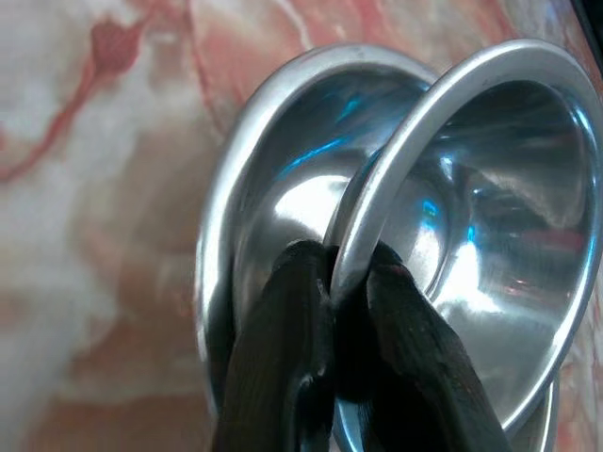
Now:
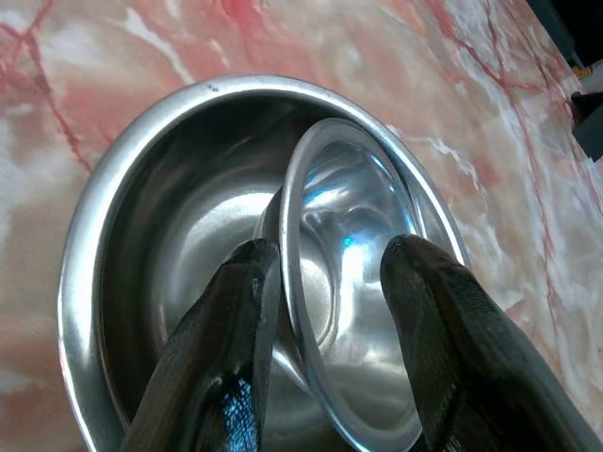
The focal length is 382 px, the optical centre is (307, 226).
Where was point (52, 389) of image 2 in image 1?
[142, 324]
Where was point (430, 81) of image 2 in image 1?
hidden
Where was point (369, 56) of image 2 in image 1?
hidden
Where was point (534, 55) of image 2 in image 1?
out of view
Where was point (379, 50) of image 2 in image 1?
hidden
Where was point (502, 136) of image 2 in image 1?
hidden
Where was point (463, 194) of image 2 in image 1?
hidden
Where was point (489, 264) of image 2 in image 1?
hidden
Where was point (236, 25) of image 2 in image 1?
[360, 18]
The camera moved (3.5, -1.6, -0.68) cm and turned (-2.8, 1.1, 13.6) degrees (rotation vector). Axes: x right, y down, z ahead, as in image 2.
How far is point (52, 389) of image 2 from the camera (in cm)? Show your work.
In image 1: (142, 324)
Lens distortion: small
With the camera's turn undone = (142, 324) rotated by (2.8, -1.1, -13.6) degrees = (161, 342)
Disparity in x = 161 - 52 = 109 px
Pixels from centre = 161 - 307 = -146 px
Depth = (focal length × move right - pixels from centre × move ahead) / disparity = (382 × 3.5 - (-146) × (-0.68)) / 109 = (1337 - 99.28) / 109 = 1237.72 / 109 = 11.4 cm
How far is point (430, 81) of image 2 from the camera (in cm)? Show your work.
In image 1: hidden, so can't triangulate
Depth by eye ≈ 32.2 cm
